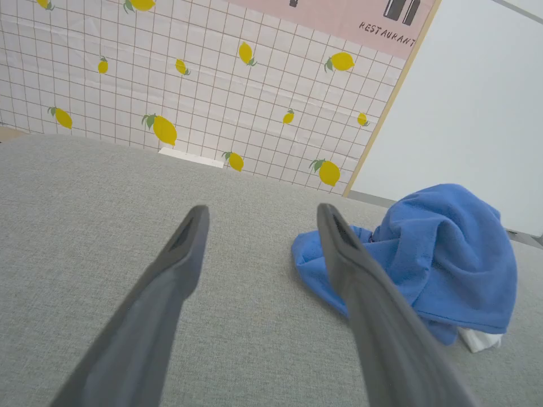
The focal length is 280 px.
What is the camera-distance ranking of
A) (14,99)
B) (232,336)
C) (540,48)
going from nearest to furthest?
(232,336) < (14,99) < (540,48)

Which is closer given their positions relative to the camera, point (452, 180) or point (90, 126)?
point (90, 126)

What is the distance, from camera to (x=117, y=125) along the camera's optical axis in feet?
2.85

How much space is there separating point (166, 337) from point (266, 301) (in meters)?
0.18

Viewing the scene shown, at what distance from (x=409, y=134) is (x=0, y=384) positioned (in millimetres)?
1259

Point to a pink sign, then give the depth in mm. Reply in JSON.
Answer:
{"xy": [385, 34], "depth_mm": 773}

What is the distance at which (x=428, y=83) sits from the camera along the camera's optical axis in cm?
101.5

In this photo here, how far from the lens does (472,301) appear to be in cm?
23.0

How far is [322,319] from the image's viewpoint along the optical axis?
243 mm

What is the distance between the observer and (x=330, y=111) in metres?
0.88

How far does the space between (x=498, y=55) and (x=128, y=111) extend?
1.29 meters

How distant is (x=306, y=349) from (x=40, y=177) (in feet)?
1.10

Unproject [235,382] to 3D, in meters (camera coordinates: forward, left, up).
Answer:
(0.183, 0.024, -0.119)

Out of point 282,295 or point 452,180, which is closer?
point 282,295

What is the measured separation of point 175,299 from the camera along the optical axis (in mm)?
72

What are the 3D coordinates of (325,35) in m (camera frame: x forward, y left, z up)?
(0.766, -0.152, 0.476)

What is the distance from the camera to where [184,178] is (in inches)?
14.79

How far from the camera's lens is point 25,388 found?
0.14 meters

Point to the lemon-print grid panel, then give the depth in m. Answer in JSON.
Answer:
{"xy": [208, 85], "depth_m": 0.818}
